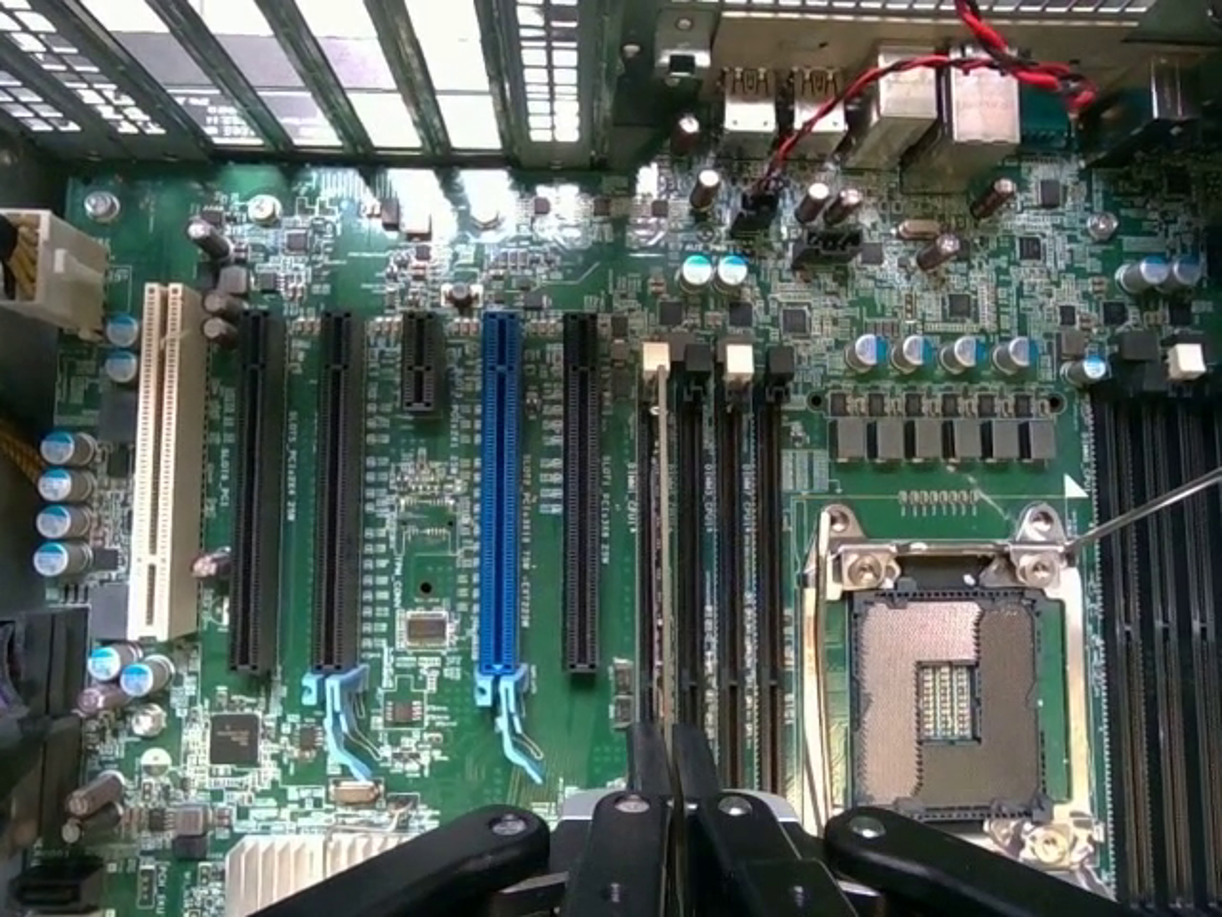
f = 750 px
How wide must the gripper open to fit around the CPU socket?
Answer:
4.9 cm
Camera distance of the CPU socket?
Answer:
19.6 cm
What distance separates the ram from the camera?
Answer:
19.5 cm
